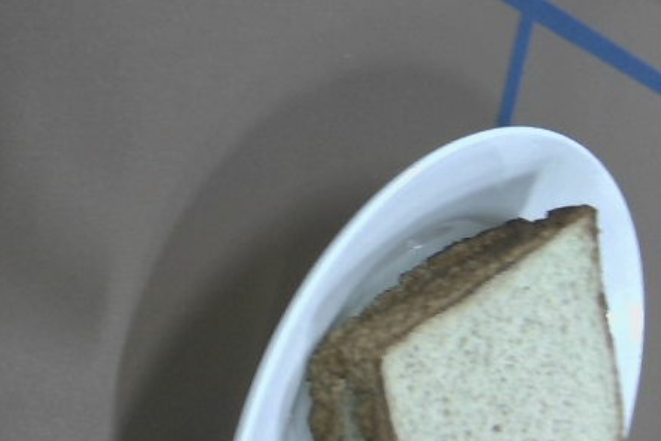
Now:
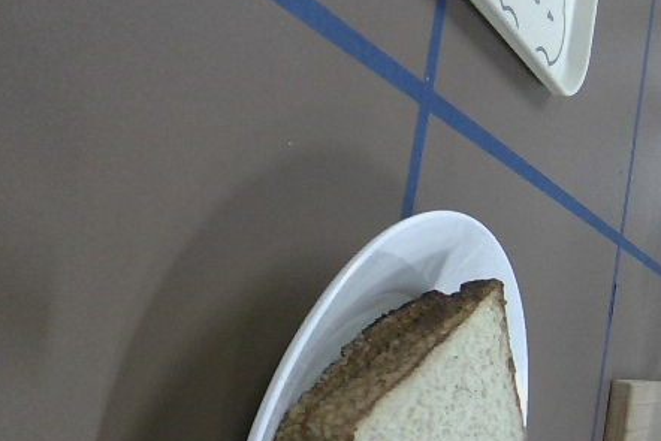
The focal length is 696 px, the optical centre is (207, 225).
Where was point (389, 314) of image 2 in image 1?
[462, 242]
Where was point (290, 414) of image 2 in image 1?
[330, 338]
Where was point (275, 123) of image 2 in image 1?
[327, 32]
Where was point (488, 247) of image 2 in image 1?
[587, 170]
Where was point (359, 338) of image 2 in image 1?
[422, 265]
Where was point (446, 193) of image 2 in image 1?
[555, 110]
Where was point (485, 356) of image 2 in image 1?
[567, 289]
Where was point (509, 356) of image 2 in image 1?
[600, 291]
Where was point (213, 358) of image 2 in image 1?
[251, 276]
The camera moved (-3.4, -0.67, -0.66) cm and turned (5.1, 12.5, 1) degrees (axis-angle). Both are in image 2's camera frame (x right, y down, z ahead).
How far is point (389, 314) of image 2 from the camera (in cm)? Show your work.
In image 1: (462, 242)
Lens distortion: small
Corrected for the turn = (462, 242) rotated by (-5.1, -12.5, -1) degrees = (302, 299)
Shift in x = 302 − 389 = -87 px
Pixels from centre = 302 − 207 = 95 px
Depth = (focal length × move right − pixels from centre × move ahead) / shift = (696 × (-3.4) − 95 × (-0.66)) / (-87) = (-2366.4 − (-62.7)) / (-87) = -2303.7 / (-87) = 26.5 cm
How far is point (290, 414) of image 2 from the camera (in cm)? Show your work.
In image 1: (330, 338)
Lens distortion: small
Corrected for the turn = (330, 338) rotated by (-5.1, -12.5, -1) degrees = (180, 400)
Shift in x = 180 − 290 = -110 px
Pixels from centre = 180 − 207 = -27 px
Depth = (focal length × move right − pixels from centre × move ahead) / shift = (696 × (-3.4) − (-27) × (-0.66)) / (-110) = (-2366.4 − 17.82) / (-110) = -2384.22 / (-110) = 21.7 cm
